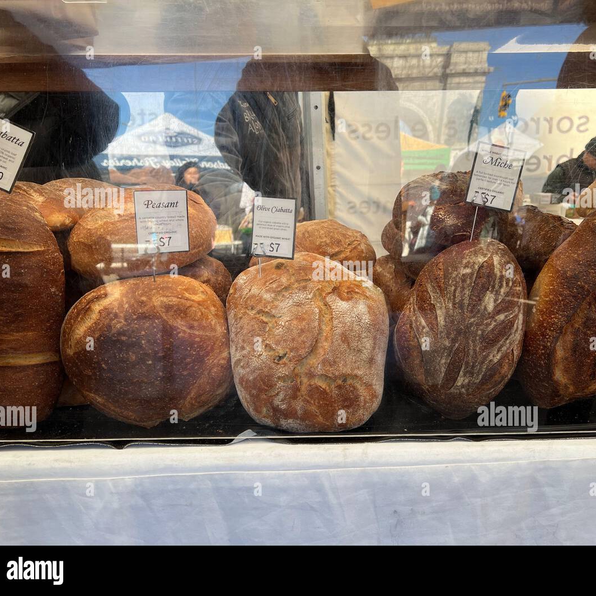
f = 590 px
Operator: What's the 3D distance point (345,3) to the price label card at (495,176)? Round it.
Robot: 12in.
Operator: Check which of point (354,409) and point (66,101) is farther from the camera.
Robot: Point (66,101).
Operator: How far is the price label card at (495,176) from where the picture was taken? Round it.
Robot: 30in.
